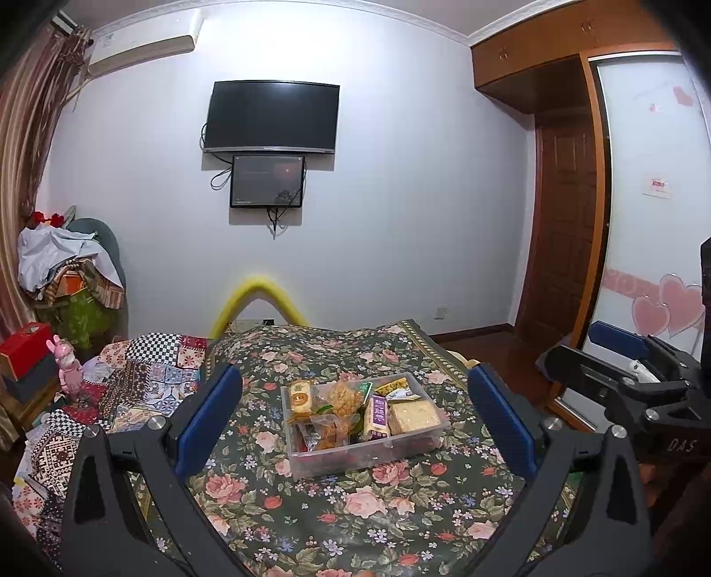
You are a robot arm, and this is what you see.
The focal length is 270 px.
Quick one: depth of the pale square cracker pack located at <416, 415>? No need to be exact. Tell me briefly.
38 cm from the camera.

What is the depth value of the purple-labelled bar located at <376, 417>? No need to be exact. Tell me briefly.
Roughly 41 cm.

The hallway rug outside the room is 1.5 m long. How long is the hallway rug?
The hallway rug is 1.5 m long.

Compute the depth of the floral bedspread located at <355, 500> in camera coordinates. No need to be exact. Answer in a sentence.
The camera is 30 cm from the floral bedspread located at <355, 500>.

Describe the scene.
A bedroom with pale walls has a dark floral cover spread out in the middle, with a clear plastic bin of packaged food on it. Two dark screens hang on the far wall, with an air conditioner at the upper left. A wooden door and a white panel with pink hearts are on the right.

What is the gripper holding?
The gripper in front isn't holding anything.

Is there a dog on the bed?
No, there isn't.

